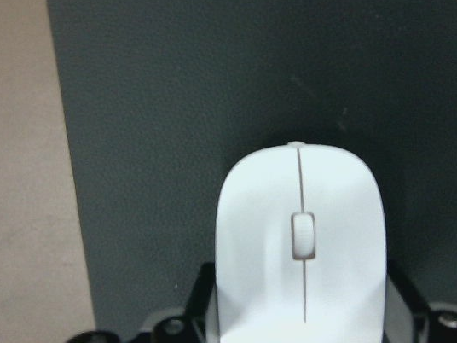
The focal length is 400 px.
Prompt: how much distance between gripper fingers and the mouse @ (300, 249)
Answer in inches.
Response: 1.5 in

